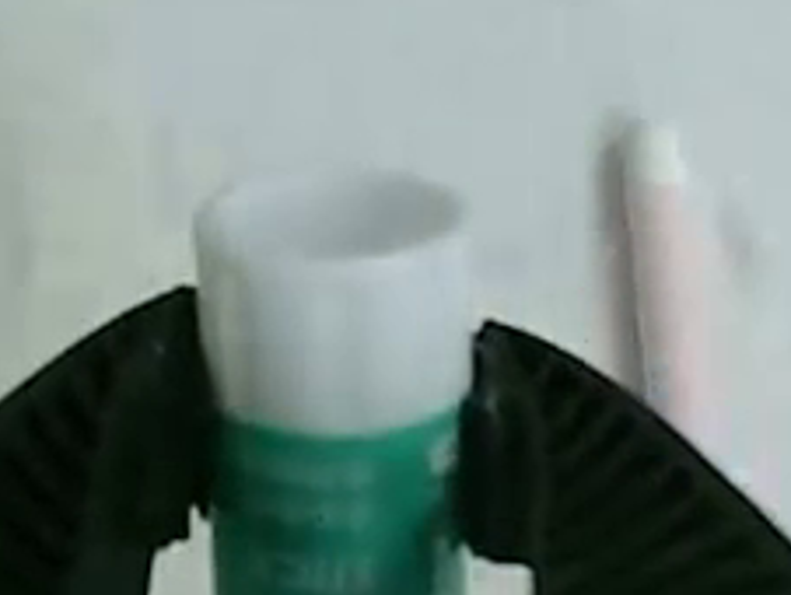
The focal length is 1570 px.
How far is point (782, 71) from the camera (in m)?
0.358
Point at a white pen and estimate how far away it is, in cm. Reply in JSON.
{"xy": [666, 257], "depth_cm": 34.1}
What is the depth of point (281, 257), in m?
0.125
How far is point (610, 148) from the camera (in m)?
0.348
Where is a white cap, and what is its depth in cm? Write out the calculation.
Position in the image: (330, 281)
Endpoints: (201, 313), (470, 295)
Span in the image = √((470 - 201)² + (313 - 295)²) = 270 px
True span ≈ 2.2 cm
Distance = focal length × true span / span in the image = 1570 × 2.2 / 270 = 12.8 cm
